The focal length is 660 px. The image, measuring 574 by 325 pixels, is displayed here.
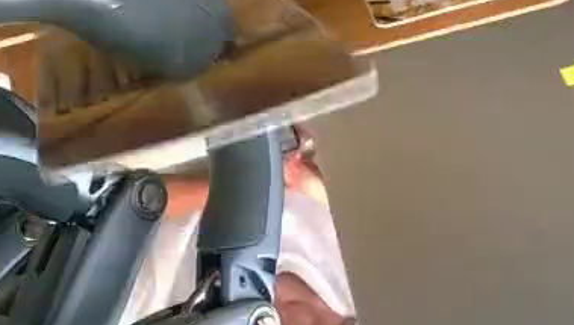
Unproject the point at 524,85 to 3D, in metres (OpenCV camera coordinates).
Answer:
(0.128, -0.042, 0.372)

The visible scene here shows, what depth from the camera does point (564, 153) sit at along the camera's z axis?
34.6cm

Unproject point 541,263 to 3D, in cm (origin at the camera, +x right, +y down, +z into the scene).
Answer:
(11.8, 4.8, 31.7)

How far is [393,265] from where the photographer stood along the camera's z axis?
0.331 m

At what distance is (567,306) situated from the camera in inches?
11.93

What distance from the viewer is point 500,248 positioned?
32.5cm

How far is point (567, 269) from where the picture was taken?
31.3 cm

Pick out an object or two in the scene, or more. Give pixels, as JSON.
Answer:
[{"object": "card", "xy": [206, 111]}]

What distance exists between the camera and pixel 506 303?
1.016 feet

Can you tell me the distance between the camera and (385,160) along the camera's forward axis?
36.5 cm

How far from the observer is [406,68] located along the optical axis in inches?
15.53
